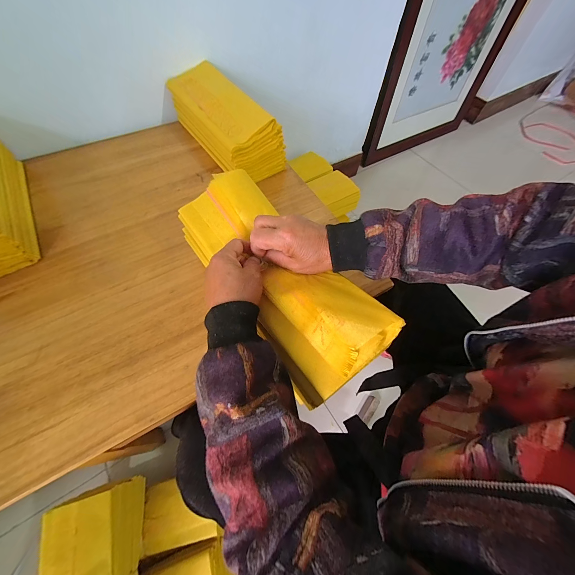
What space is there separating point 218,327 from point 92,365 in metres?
0.25

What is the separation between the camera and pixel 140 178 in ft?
1.78

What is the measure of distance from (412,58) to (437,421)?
1315mm

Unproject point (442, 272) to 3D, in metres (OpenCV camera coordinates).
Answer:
(0.179, -0.017, 0.287)

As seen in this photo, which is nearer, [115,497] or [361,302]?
[361,302]

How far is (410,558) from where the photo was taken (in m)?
0.16

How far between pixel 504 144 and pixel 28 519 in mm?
2465

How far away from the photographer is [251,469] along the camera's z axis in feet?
0.61

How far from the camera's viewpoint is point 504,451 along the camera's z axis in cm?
15.3

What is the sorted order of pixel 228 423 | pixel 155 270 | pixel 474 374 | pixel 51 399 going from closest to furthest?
pixel 228 423, pixel 474 374, pixel 51 399, pixel 155 270

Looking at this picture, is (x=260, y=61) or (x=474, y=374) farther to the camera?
(x=260, y=61)

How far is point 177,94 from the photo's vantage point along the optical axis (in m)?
0.57

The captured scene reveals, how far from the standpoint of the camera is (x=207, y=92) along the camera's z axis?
0.53m

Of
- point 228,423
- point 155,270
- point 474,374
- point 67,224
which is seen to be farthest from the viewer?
point 67,224

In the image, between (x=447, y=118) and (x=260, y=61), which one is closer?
(x=260, y=61)

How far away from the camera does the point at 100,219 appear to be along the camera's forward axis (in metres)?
0.48

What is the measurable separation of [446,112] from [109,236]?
1662 mm

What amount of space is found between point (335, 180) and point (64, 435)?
2.875ft

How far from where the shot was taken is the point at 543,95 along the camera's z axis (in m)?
1.60

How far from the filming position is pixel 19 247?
400 mm

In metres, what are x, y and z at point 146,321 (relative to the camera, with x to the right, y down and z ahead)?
(-0.222, 0.054, 0.390)

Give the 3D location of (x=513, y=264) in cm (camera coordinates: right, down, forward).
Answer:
(22.1, -2.3, 24.3)

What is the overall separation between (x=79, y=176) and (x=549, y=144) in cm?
216.9
